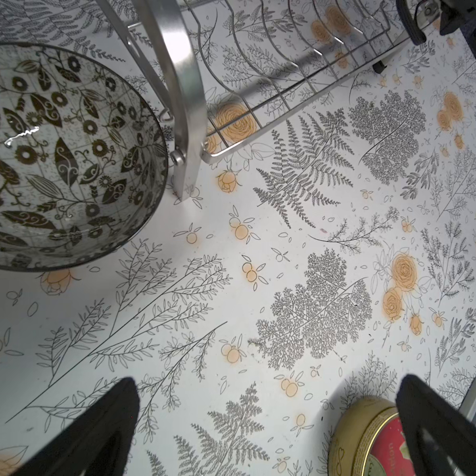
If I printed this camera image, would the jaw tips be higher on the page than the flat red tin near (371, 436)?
Yes.
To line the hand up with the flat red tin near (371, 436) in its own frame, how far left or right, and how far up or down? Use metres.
Move 0.083 metres to the right and 0.138 metres down.
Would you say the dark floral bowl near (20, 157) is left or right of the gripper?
Left for the dark floral bowl near (20, 157).
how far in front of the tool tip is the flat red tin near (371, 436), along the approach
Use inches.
2.3 inches from the fingertips.
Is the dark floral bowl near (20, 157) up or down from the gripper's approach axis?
You'd move up.
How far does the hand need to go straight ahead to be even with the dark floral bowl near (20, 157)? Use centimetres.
About 11.2 centimetres along the axis.
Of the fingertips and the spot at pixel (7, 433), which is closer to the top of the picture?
The fingertips are nearer the top of the picture than the spot at pixel (7, 433).
